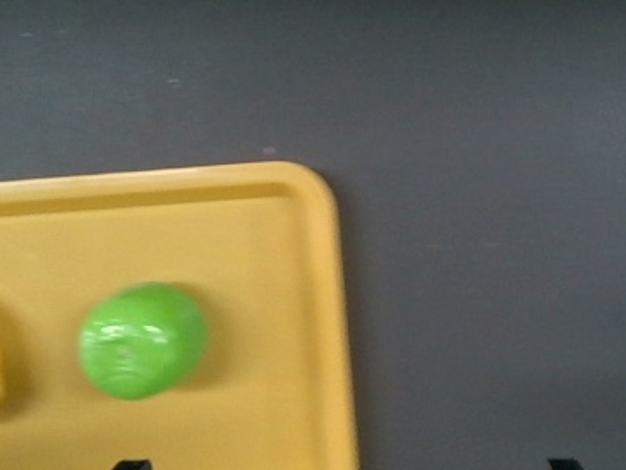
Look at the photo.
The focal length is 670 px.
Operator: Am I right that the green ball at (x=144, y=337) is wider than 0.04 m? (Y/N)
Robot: Y
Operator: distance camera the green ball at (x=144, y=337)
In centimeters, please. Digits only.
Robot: 40.9
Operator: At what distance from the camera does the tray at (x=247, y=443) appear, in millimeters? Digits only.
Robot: 474
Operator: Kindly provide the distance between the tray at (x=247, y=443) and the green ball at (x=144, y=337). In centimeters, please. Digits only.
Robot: 11.8
